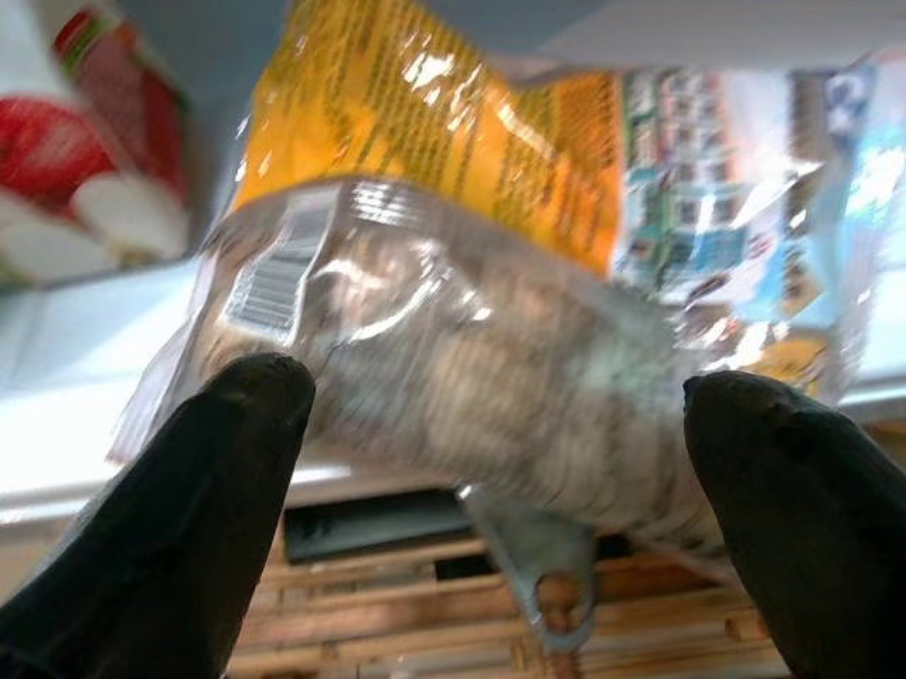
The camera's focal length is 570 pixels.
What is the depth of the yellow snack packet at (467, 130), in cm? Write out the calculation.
True size ≈ 9.8 cm
Endpoints: (256, 92), (621, 158)
Apparent size = √((621 − 256)² + (158 − 92)²) = 371 px
Depth = focal length × true size ÷ apparent size = 570 × 9.8 ÷ 371 = 15.1 cm
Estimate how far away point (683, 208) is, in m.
0.143
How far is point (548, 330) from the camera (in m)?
0.118
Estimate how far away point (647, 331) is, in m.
0.129
